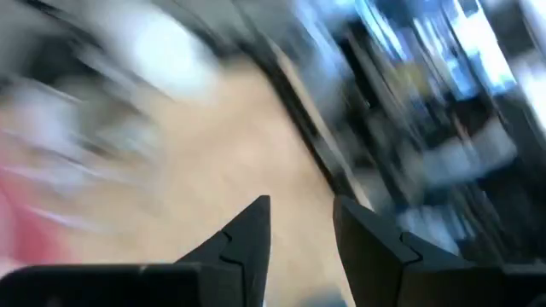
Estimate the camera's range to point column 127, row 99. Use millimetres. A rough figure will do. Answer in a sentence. It's about 387 millimetres away.
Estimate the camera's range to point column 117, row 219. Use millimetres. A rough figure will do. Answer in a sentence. It's about 335 millimetres away.
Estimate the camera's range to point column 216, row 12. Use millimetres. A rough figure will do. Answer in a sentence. It's about 661 millimetres away.
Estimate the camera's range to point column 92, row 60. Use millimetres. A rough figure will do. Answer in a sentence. It's about 369 millimetres away.
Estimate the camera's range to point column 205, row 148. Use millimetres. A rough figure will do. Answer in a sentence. It's about 481 millimetres away.
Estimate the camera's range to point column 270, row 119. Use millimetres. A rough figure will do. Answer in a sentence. It's about 665 millimetres away.
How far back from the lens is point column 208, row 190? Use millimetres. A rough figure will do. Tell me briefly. 453 millimetres.
